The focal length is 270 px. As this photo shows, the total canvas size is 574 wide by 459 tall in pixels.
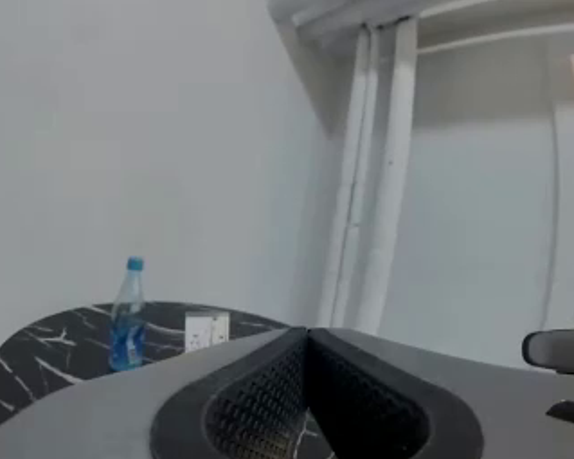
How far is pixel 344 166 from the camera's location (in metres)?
1.02

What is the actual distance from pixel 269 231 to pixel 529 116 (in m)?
1.12

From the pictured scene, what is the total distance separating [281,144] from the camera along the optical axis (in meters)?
1.16

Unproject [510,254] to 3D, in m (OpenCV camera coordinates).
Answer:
(0.750, 0.104, 0.765)

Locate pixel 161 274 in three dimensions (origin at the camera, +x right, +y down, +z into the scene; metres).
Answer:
(-0.425, 0.158, 0.882)

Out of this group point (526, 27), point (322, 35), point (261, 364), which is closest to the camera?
point (261, 364)

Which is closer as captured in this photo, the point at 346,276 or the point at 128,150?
the point at 128,150

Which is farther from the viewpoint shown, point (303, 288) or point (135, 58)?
point (303, 288)

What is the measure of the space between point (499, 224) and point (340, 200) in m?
0.58

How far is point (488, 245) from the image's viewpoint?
0.82 metres

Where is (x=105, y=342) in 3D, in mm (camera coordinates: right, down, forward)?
(-422, 273, 559)

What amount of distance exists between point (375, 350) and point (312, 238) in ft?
4.01

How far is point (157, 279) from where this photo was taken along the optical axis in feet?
2.87

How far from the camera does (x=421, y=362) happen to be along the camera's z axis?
0.08 metres

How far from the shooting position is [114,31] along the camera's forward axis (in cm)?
63.2

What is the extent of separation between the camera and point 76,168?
659mm

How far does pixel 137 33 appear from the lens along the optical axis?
68.1cm

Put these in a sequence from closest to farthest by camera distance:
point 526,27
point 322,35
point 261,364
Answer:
point 261,364 < point 526,27 < point 322,35

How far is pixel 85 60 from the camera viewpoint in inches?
23.74

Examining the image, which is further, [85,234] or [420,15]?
[420,15]

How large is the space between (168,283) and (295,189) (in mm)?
680

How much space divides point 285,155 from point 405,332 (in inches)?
35.07

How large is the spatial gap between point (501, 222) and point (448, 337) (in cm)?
45.1
